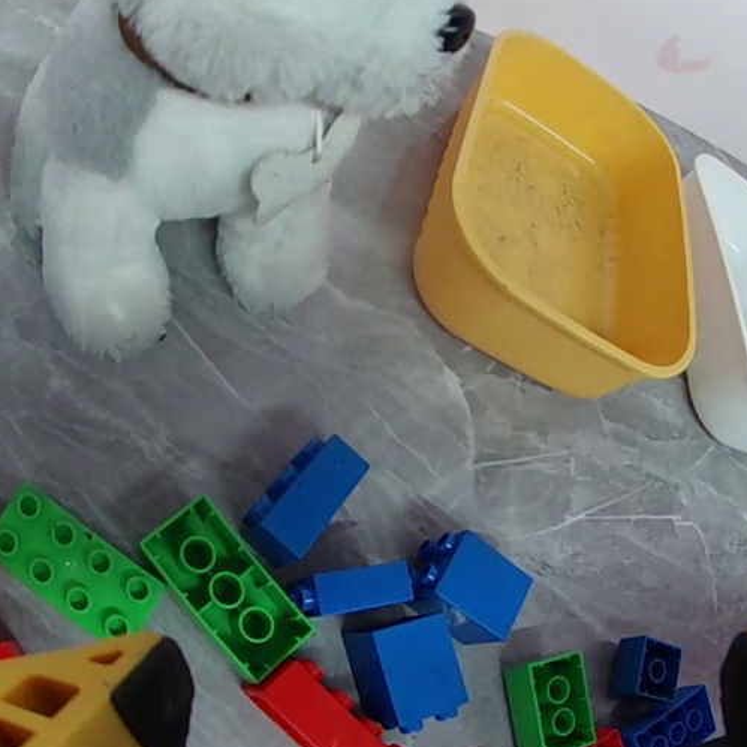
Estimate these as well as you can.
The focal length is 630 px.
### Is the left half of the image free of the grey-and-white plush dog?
No.

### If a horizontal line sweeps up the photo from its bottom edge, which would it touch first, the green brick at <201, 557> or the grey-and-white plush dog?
The green brick.

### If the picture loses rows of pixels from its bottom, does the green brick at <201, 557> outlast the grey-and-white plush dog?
No.

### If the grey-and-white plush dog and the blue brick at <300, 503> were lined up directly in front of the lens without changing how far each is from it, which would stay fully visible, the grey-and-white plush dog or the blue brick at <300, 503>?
The grey-and-white plush dog.

